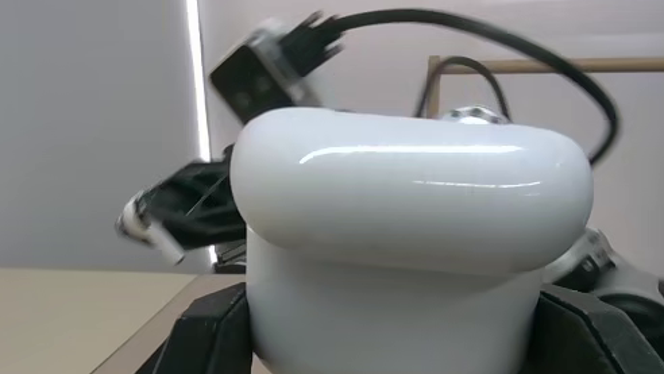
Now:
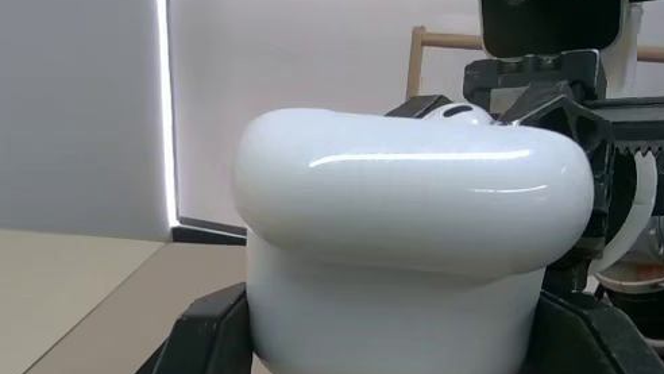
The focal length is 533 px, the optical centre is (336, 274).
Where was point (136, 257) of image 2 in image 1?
[171, 288]
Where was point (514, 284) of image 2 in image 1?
on the gripper
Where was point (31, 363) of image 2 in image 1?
out of view
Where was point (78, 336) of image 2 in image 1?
[115, 361]
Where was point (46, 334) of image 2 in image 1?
[87, 359]
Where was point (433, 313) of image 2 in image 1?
moved
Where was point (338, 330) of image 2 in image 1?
moved
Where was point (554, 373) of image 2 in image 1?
on the gripper
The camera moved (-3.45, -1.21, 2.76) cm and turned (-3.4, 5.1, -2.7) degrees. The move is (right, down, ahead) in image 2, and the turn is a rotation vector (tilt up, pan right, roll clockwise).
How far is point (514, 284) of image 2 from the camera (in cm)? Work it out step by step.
In image 1: it moves with the camera, so can't triangulate
Estimated depth ~ 8.4 cm
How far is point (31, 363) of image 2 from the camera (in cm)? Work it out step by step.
In image 1: out of view, so can't triangulate
Estimated depth ~ 43.1 cm
